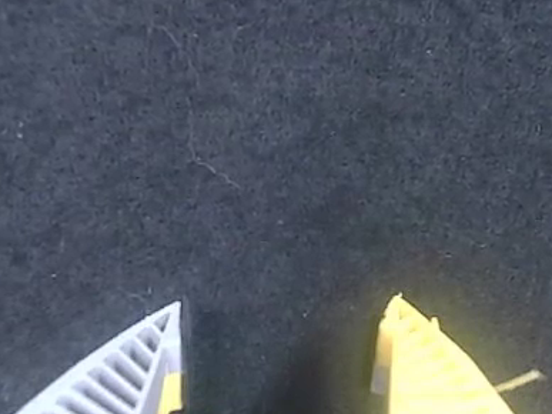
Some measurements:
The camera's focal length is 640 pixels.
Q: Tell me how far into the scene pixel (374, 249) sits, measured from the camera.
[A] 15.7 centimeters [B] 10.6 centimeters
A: A
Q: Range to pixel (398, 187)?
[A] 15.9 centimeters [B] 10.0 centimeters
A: A
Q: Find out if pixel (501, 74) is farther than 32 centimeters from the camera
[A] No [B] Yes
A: A
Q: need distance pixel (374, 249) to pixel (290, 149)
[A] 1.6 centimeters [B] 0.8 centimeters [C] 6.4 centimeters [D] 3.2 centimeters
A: D
